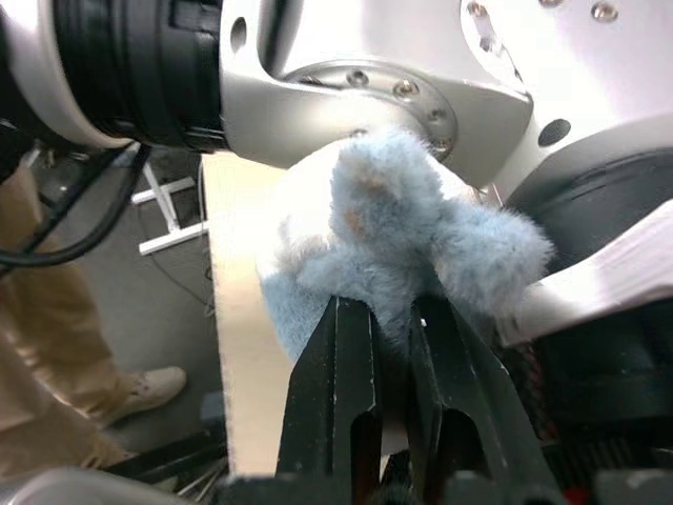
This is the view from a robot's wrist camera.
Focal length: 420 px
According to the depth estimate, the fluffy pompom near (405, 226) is 72 mm from the camera.
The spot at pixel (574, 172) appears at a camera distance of 90 mm.
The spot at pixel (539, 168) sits 92 mm from the camera.
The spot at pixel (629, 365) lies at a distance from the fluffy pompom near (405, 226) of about 47 mm.
